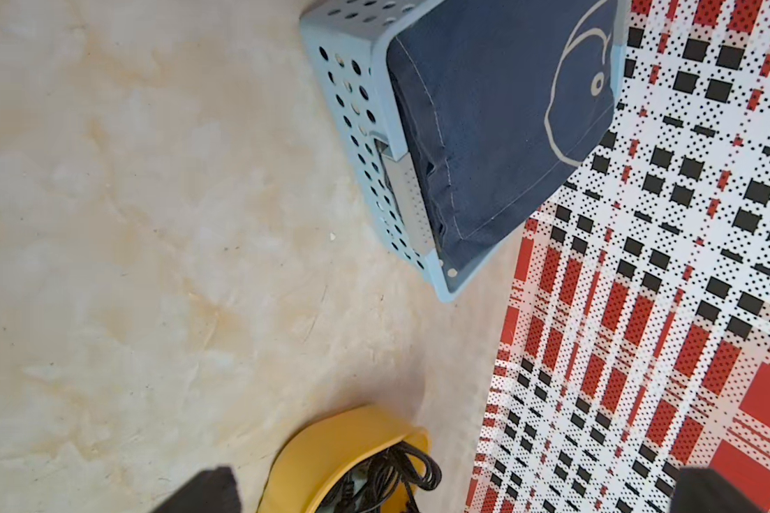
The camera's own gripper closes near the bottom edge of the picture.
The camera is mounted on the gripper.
Operator: The pale blue perforated basket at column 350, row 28 - right of the hand or not?
A: No
B: Yes
Robot: A
Operator: Question for the scene: gripper goes 0.1m ahead in its facing direction — is the pale blue perforated basket still beyond it?
A: No
B: Yes
Robot: B
